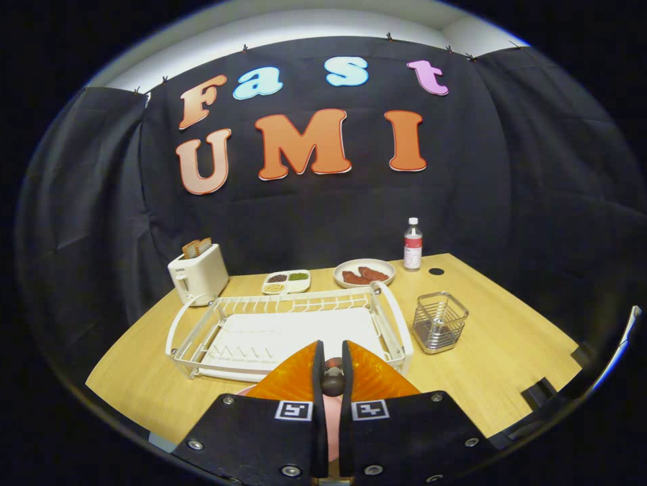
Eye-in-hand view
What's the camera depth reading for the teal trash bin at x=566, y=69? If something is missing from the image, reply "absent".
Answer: absent
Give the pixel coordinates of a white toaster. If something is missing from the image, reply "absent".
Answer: x=198, y=272
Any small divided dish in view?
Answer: yes
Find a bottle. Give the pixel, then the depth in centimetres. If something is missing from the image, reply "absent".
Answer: x=412, y=244, 63.7 centimeters
